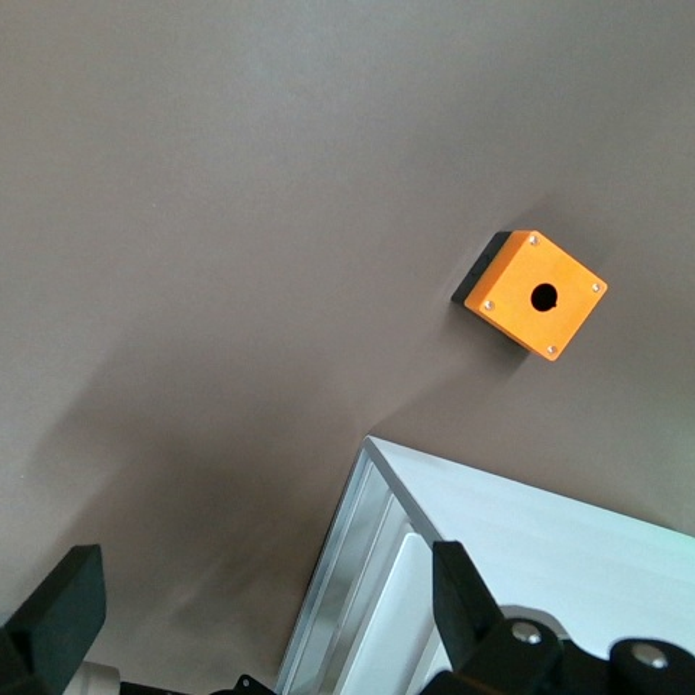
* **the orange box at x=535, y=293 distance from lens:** 42.7cm.
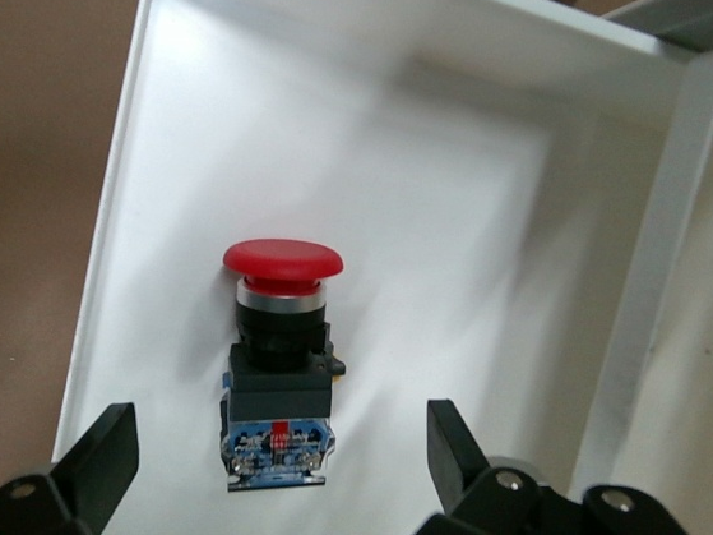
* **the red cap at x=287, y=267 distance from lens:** 14.8cm.
